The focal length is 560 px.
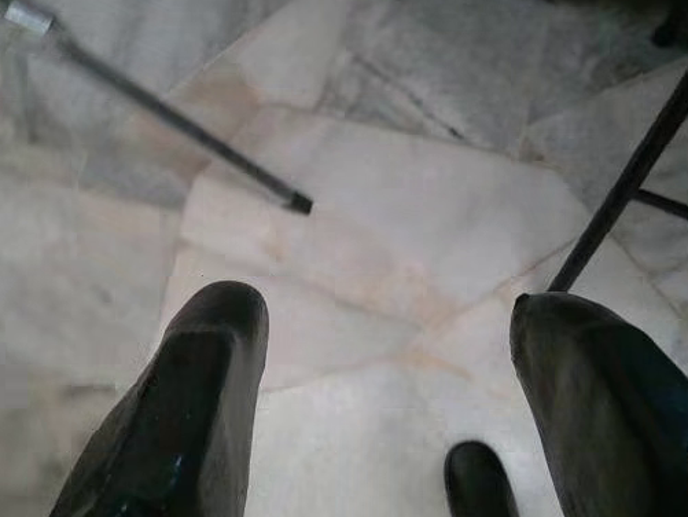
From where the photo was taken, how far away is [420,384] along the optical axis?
67.5 centimetres

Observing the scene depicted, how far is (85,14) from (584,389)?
3.366 feet

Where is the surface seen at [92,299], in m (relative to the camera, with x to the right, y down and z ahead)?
(-0.341, 0.056, 0.750)

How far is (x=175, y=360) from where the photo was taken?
0.070 metres

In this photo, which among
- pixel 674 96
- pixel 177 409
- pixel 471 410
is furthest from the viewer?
pixel 471 410

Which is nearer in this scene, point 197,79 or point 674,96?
point 674,96

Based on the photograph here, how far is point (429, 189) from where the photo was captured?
75.4cm

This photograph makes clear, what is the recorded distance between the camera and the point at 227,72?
844mm

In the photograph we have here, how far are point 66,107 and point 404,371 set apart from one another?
25.47 inches

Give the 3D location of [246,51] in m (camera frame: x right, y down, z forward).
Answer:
(-0.150, -0.317, 0.851)

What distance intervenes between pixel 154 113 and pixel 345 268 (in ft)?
0.985

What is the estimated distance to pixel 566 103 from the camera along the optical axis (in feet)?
2.563

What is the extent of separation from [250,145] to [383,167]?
197 millimetres

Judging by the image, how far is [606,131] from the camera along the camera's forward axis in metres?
0.762

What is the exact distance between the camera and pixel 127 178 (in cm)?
80.4

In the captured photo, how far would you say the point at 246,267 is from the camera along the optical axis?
742 mm

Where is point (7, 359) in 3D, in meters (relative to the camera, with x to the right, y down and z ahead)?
(-0.450, 0.135, 0.736)

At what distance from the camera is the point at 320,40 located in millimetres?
845

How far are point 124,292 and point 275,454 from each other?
298mm

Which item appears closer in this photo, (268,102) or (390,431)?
(390,431)

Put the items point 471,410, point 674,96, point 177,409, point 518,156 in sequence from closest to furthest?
point 177,409
point 674,96
point 471,410
point 518,156

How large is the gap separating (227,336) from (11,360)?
79.7cm
